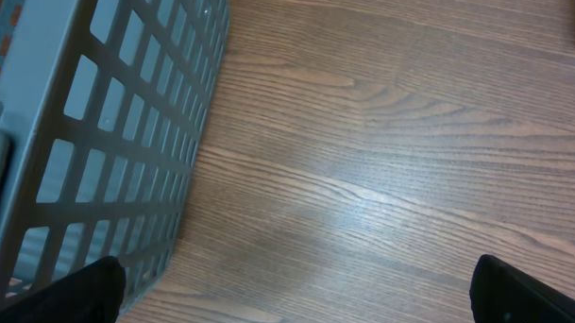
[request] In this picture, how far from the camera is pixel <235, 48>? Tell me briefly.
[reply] Pixel <235, 48> sits 38.1 cm from the camera.
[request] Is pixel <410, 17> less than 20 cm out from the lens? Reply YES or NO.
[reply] NO
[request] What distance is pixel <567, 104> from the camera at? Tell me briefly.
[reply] The range from the camera to pixel <567, 104> is 35.3 cm.
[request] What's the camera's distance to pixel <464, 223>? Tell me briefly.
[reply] Pixel <464, 223> sits 33.8 cm from the camera.
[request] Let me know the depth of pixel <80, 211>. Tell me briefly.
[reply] The camera is separated from pixel <80, 211> by 14.7 cm.
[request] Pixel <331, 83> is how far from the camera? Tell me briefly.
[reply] The distance from the camera to pixel <331, 83> is 36.9 cm.
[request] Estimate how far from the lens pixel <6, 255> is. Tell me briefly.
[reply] In this image, the depth of pixel <6, 255> is roughly 10.4 cm.
